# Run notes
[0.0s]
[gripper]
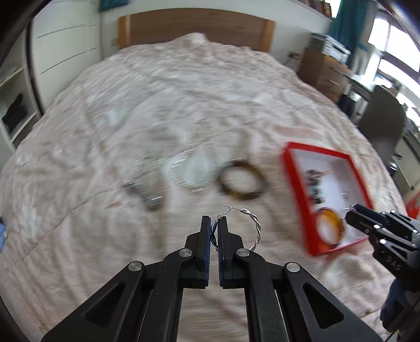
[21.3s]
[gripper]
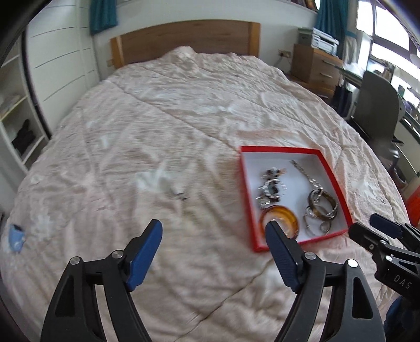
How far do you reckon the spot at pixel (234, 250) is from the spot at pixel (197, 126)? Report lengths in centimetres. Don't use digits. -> thirty-four centimetres
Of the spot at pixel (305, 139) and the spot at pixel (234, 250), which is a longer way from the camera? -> the spot at pixel (305, 139)
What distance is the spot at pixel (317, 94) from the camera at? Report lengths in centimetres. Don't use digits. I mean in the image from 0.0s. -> sixty-five centimetres
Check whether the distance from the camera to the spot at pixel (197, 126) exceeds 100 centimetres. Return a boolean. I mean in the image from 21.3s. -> false
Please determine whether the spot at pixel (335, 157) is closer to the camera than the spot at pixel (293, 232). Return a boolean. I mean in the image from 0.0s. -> false
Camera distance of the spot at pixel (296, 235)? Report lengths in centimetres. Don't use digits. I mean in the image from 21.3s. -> twenty-four centimetres
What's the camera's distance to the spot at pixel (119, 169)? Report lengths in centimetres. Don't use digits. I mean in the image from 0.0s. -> twenty-four centimetres
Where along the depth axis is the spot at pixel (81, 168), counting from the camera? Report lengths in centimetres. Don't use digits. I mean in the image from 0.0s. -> twenty-one centimetres
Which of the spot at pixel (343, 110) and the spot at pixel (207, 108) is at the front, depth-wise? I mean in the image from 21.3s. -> the spot at pixel (207, 108)
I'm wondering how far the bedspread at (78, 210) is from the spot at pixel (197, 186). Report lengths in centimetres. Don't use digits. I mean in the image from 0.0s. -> nineteen centimetres
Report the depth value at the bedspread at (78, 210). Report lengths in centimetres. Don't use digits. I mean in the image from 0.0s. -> eighteen centimetres
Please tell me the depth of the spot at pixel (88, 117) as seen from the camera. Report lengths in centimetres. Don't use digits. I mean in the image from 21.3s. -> fifty-seven centimetres
